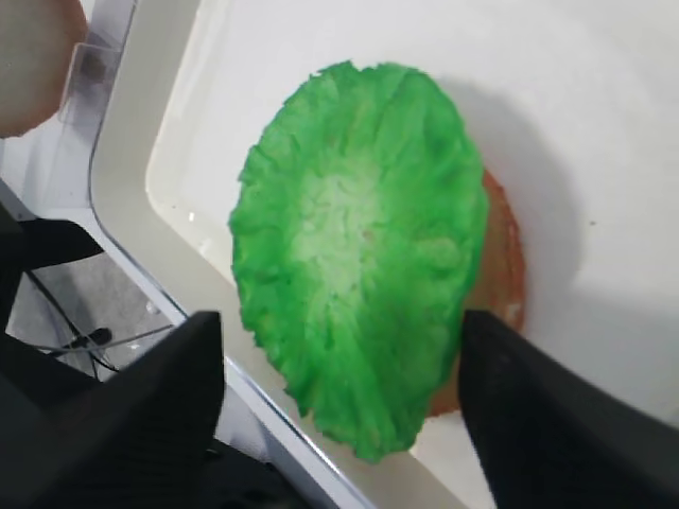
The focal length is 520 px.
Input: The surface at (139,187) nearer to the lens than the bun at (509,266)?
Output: nope
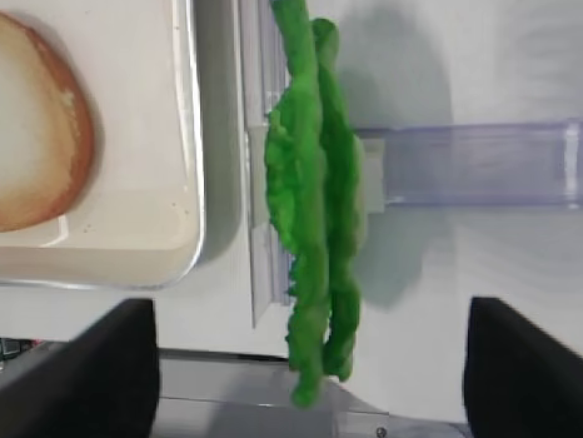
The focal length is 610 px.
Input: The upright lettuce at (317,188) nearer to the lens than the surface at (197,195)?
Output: yep
